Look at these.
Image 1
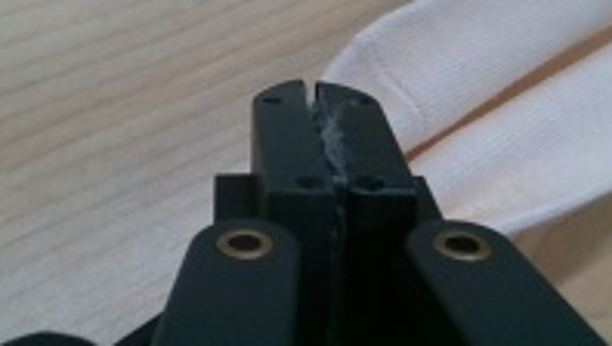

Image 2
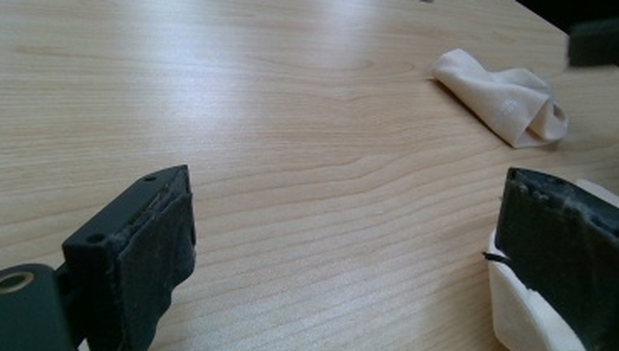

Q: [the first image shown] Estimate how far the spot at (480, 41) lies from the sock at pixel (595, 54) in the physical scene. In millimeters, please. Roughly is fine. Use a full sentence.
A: As the crow flies, the sock at pixel (595, 54) to the spot at (480, 41) is 34 millimetres.
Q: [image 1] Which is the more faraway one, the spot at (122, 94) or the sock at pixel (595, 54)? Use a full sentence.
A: Depth comparison of the spot at (122, 94) and the sock at pixel (595, 54): the farther is the sock at pixel (595, 54).
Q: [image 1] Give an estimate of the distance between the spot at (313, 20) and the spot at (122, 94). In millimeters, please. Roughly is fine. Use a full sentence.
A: From the spot at (313, 20) to the spot at (122, 94) it is 51 millimetres.
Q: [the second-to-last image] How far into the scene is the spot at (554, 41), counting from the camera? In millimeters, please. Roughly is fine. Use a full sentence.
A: Along the camera's viewing axis, the spot at (554, 41) is 159 millimetres out.
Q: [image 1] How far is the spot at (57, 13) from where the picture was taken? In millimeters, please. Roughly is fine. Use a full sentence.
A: The spot at (57, 13) is at a depth of 145 millimetres.
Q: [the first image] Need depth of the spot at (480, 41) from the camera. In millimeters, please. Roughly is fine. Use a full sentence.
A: The spot at (480, 41) appears at a camera distance of 151 millimetres.
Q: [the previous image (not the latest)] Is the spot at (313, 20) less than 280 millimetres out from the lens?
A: yes
